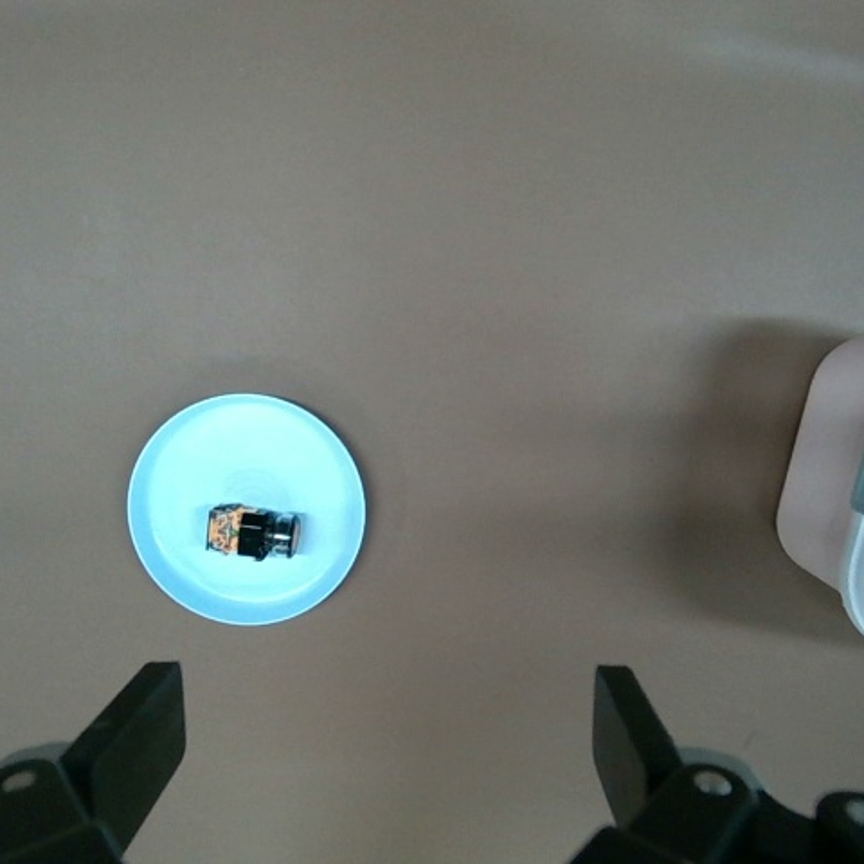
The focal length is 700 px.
- If we cropped this photo down to only its right half, would the switch still be in it? Format: JSON
- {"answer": "no"}
- Would it be wrong to say the switch is in the right half of the picture? Format: JSON
- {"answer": "yes"}
- From which side should air be blown at the plate @ (283, 452) to move it toward the photo's middle, right or left? Format: JSON
- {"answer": "left"}
